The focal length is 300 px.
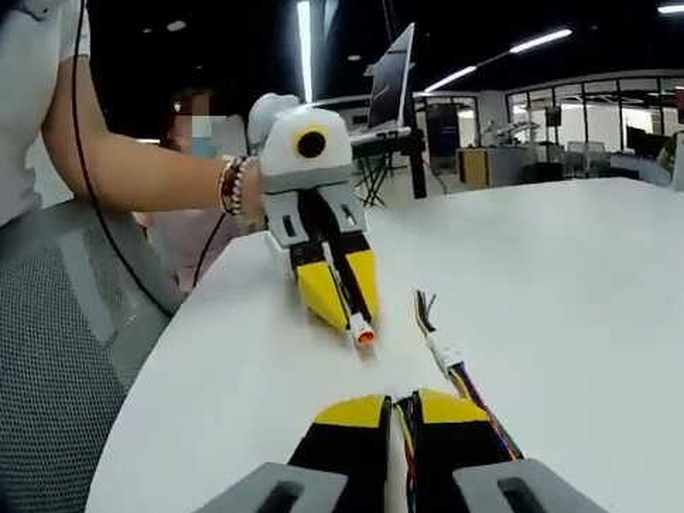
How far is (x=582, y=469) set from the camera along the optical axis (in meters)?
0.066

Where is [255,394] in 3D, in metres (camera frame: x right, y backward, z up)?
(-0.055, -0.162, -0.082)

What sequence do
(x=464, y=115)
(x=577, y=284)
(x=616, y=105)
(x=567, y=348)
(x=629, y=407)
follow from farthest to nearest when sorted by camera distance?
(x=464, y=115) > (x=616, y=105) > (x=577, y=284) > (x=567, y=348) > (x=629, y=407)

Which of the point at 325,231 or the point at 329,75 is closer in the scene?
the point at 325,231

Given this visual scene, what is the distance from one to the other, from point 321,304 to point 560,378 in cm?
14.8

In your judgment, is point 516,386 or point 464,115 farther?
point 464,115

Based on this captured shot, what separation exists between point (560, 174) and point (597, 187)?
4233 millimetres

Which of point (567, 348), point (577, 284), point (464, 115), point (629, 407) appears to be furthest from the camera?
point (464, 115)

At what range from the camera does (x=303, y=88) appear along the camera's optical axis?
209.95 inches

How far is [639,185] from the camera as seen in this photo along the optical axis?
0.518m

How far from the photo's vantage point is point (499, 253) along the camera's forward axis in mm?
281

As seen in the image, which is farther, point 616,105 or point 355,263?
point 616,105

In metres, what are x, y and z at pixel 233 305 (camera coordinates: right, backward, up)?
(-0.110, -0.286, -0.048)

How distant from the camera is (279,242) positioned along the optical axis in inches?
8.53

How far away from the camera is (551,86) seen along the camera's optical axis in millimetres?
4255

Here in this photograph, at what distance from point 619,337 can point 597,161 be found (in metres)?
5.350

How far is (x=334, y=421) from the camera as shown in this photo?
3.40 inches

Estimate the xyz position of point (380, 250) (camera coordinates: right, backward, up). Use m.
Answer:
(0.047, -0.356, 0.007)

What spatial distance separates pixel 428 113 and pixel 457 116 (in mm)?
590

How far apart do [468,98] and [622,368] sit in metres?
6.627

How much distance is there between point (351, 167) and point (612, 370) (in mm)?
245

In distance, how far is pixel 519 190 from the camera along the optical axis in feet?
1.919

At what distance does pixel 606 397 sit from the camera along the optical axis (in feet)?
0.297
